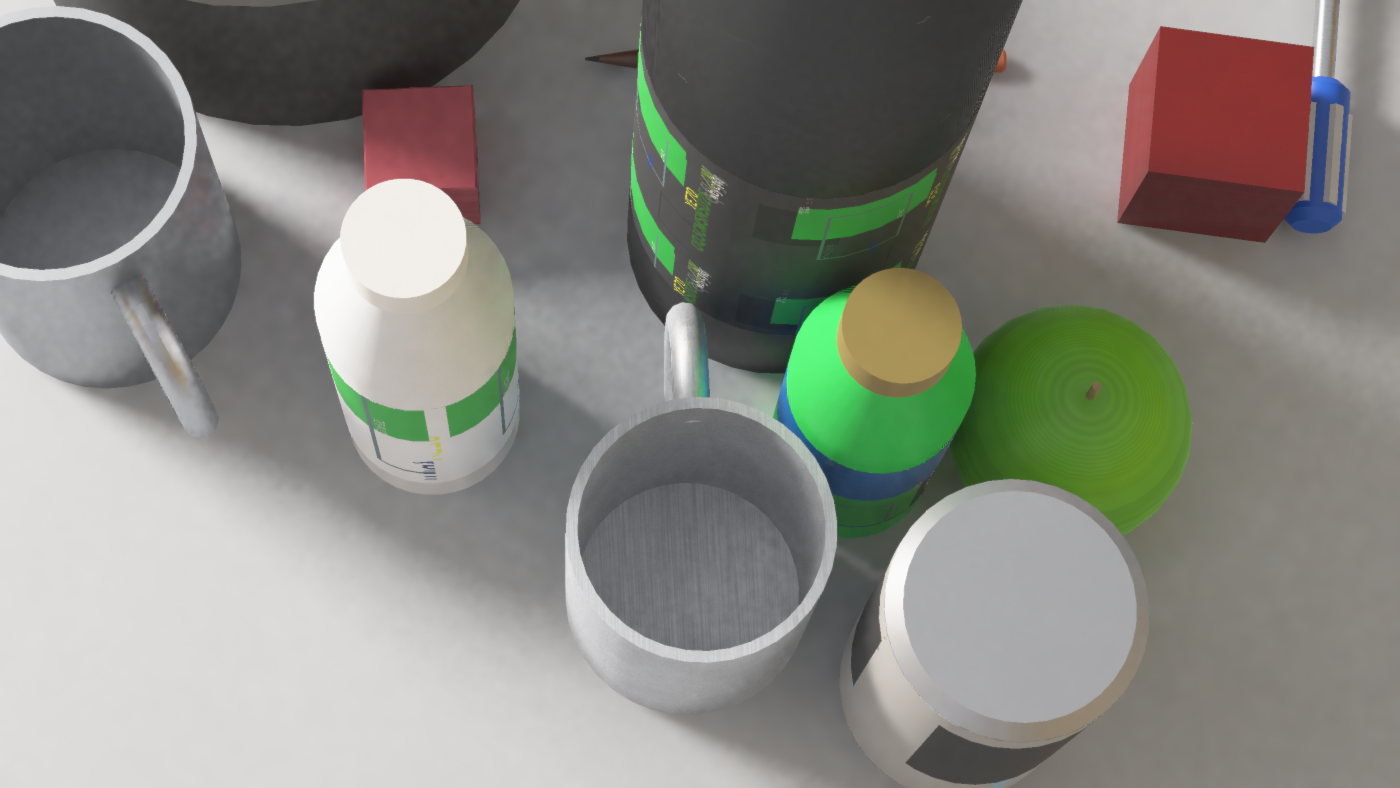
Find the distance between pixel (706,761) and the camera. Measure in cm. No need to be exact. Say it as you would aloud.
Seventy-seven centimetres

Find the distance between the mug at (695,542) and the camera. Measure in cm. No need to be exact. Say it as you would aloud.
Seventy-nine centimetres

Find the distance between the screwdriver at (1325,133) and the camera. Measure in cm. No need to be exact. Say it as you would aloud.
Eighty-two centimetres

Find the distance between pixel (1093,261) and the camera. Measure in cm. No need to be exact. Say it as you would aloud.
Eighty-two centimetres

Find the distance between the can at (993,637) and the camera. Measure in cm. No need to be exact. Say it as you would aloud.
Sixty-six centimetres

